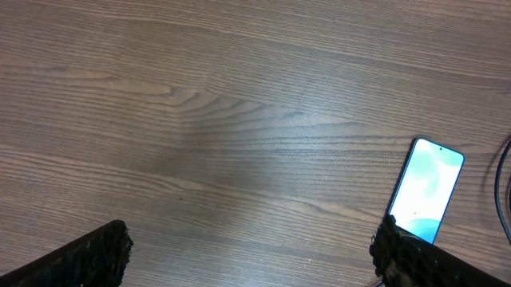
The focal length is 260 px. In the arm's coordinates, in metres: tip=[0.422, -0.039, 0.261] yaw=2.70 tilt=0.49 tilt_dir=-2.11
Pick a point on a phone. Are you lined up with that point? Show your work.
Phone: pixel (432, 170)
Going straight down, the gripper lands at: (245, 173)
Gap right in the image ≈ 0.263 m
Gap up in the image ≈ 0.007 m
Image right, in the arm's axes = (cos(yaw), sin(yaw)) = (cos(2.70), sin(2.70)) = (-0.904, 0.427)
Image up, in the arm's axes = (-sin(yaw), cos(yaw)) = (-0.427, -0.904)
Move = gap right × image right + gap up × image up = 0.263 × (-0.904, 0.427) + 0.007 × (-0.427, -0.904) = (-0.241, 0.106) m
Goal = tip + move = (0.422, -0.039) + (-0.241, 0.106) = (0.181, 0.067) m
Length of the move = √((-0.241)² + 0.106²) = 0.263 m
Lined up (within 0.02 m)? 0.263 ≥ 0.02, so no
